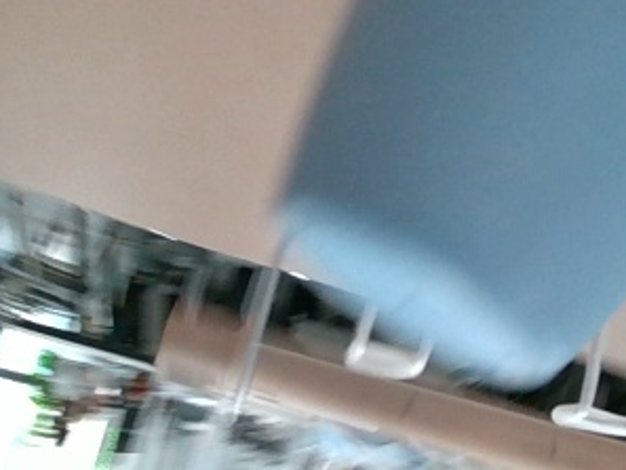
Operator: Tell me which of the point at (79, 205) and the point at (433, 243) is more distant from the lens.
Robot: point at (79, 205)
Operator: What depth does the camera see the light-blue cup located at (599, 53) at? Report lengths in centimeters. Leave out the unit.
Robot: 14
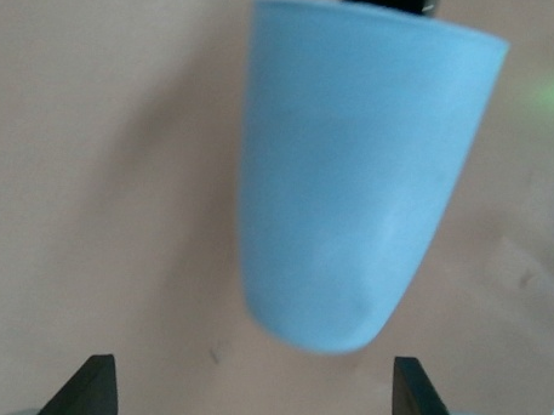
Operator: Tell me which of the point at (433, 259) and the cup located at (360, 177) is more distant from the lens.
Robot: point at (433, 259)
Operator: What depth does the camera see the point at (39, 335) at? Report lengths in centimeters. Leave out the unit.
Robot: 48
